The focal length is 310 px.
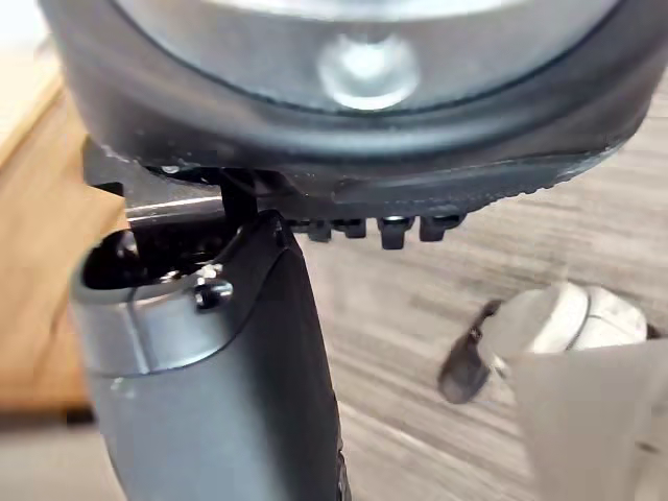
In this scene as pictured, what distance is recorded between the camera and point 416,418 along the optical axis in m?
0.540

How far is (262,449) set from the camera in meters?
0.060

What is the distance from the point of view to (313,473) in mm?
70

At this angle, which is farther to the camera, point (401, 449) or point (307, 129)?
point (401, 449)

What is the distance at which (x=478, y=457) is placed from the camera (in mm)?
505

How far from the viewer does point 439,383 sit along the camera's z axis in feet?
1.774

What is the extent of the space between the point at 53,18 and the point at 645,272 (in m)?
0.696

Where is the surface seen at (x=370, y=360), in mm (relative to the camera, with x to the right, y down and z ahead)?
(54, 194, 578)

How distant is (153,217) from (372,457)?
610mm

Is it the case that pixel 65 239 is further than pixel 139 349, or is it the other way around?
pixel 65 239

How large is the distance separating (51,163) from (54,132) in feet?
0.154

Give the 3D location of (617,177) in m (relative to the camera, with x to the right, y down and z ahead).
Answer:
(0.471, -0.131, 0.533)

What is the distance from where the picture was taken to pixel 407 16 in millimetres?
44

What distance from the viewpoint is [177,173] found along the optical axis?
2.41 inches

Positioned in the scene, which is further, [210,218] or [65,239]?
[65,239]

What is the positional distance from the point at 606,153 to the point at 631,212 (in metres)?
0.626

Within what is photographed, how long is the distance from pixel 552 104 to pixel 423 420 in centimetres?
58.3

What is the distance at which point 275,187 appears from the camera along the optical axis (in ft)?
0.237

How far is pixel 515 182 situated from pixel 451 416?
561mm

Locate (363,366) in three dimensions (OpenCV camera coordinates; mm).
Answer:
(43, 206, 579)

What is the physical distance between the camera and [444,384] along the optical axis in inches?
21.19
